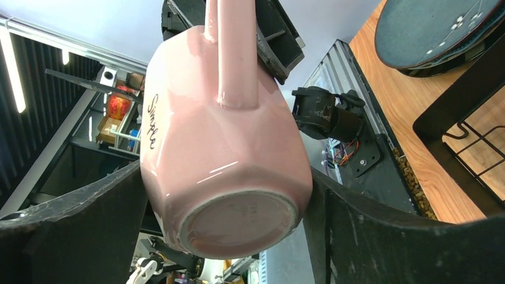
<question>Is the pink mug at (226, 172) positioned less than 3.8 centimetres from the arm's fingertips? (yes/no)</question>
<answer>No.</answer>
